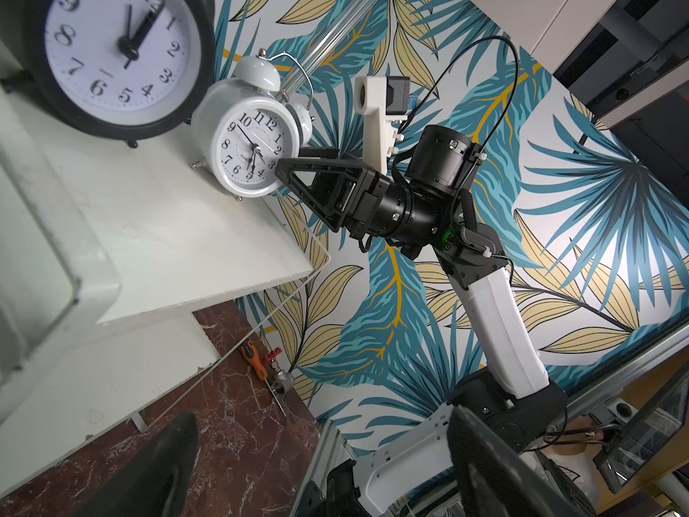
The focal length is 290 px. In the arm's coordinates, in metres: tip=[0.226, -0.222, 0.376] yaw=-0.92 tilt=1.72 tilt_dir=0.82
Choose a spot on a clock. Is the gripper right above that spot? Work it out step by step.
Clock: at (117, 61)
Where the gripper would land: (250, 480)
Offset right in the image ~ -0.163 m
Offset up in the image ~ 0.084 m
Image right, in the arm's axes = (cos(yaw), sin(yaw)) = (cos(-0.92), sin(-0.92)) = (0.606, -0.796)
Image up, in the arm's axes = (-sin(yaw), cos(yaw)) = (0.796, 0.606)
Move = offset right * image right + offset up * image up = -0.163 * (0.606, -0.796) + 0.084 * (0.796, 0.606) = (-0.032, 0.181) m
Goal = tip + move = (0.226, -0.222) + (-0.032, 0.181) = (0.194, -0.041) m
Length of the move = sqrt((-0.032)**2 + 0.181**2) = 0.184 m
Lined up (within 0.02 m)? 0.184 >= 0.02, so no
